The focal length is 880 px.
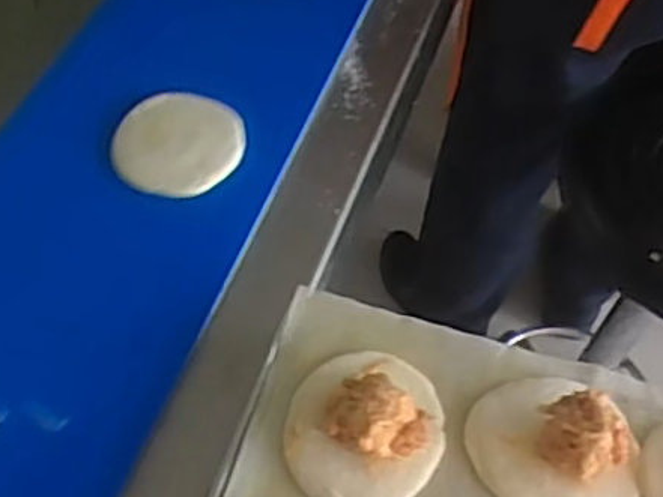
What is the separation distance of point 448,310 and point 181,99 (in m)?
0.80

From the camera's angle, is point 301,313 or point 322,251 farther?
point 322,251

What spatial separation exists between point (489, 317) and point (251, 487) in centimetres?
98.4

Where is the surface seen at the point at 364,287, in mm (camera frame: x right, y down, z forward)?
(57, 68, 1529)

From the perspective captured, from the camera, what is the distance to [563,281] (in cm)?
143.6

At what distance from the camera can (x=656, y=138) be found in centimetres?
91.7

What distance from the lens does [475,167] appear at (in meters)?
1.09

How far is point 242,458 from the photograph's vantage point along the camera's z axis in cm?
47.5

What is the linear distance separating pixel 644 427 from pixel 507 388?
8.1 cm

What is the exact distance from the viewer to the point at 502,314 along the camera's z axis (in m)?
1.44

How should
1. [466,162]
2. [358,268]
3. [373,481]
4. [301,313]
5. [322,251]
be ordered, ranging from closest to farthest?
[373,481] < [301,313] < [322,251] < [466,162] < [358,268]

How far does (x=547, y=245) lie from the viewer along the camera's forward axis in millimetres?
1422

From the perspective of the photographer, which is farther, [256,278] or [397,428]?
[256,278]

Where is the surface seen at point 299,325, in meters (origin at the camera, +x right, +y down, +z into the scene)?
(-0.019, 0.045, 0.521)

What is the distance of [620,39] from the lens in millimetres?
839

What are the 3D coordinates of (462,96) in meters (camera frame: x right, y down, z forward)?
(0.156, -0.181, 1.063)

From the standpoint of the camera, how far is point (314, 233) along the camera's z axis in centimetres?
60.1

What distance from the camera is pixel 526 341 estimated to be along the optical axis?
1.41 m

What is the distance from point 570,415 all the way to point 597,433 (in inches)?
0.67

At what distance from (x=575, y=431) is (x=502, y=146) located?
58.7 centimetres

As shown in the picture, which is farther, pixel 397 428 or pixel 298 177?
pixel 298 177

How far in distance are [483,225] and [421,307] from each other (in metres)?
0.30

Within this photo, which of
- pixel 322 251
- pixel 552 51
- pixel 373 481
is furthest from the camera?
pixel 552 51
